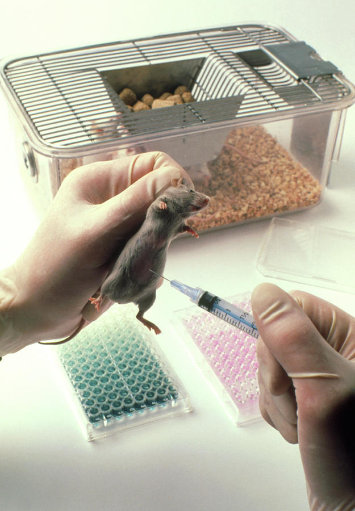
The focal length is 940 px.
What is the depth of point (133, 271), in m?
0.480
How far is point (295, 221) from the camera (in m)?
0.844
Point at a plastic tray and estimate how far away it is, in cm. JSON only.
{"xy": [118, 376], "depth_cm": 66.3}
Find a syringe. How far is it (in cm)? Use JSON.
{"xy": [217, 307], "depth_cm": 55.7}
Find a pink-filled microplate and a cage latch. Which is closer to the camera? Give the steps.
Pink-filled microplate: pixel (224, 357), depth ≈ 68.5 cm
Cage latch: pixel (301, 59), depth ≈ 84.7 cm
Depths: 68.5 < 84.7
Closer: pink-filled microplate
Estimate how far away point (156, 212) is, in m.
0.470
